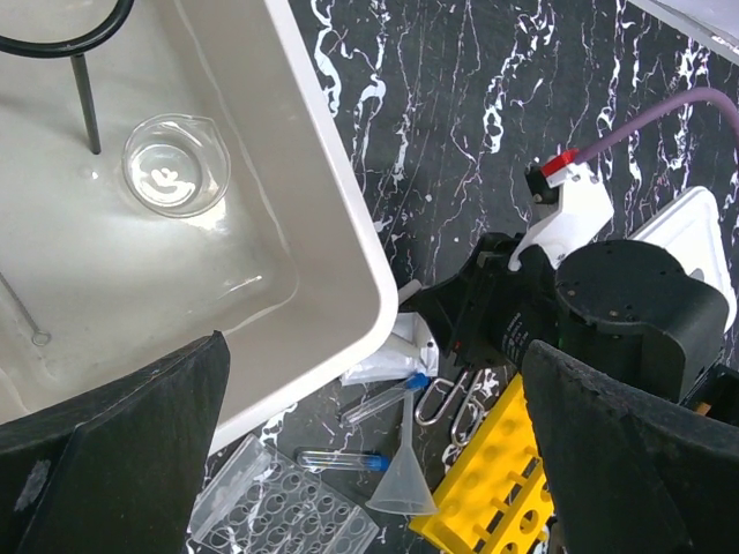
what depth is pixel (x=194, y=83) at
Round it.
33 centimeters
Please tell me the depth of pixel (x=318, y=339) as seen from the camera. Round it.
28 centimeters
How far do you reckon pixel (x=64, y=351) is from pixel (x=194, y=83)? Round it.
19 centimeters
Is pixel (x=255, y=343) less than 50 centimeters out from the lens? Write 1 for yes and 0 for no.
1
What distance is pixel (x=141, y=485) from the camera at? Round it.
10 centimeters
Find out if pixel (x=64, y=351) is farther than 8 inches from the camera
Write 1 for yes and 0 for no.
1
